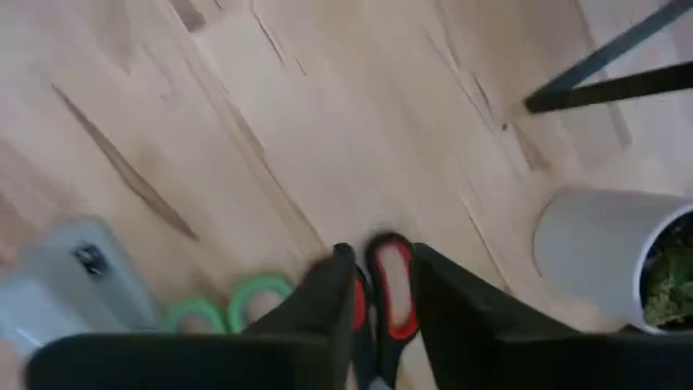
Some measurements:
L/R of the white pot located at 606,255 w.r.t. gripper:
Right
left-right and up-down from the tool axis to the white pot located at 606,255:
13.0 cm right, 4.1 cm down
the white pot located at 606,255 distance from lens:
18.9 cm
